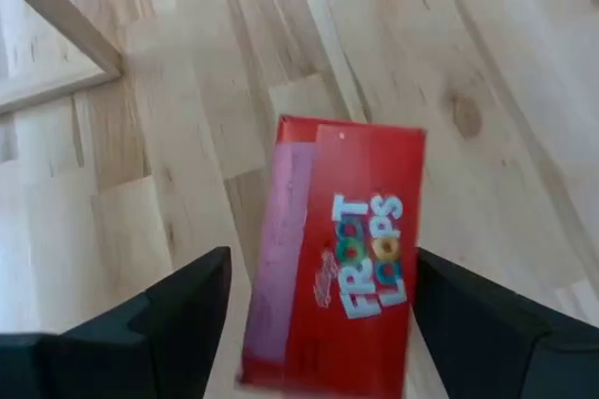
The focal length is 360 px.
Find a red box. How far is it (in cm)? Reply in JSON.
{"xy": [326, 336], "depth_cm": 8.6}
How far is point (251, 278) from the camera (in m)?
0.208
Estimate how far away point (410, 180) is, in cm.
8.7
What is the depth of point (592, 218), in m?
0.192
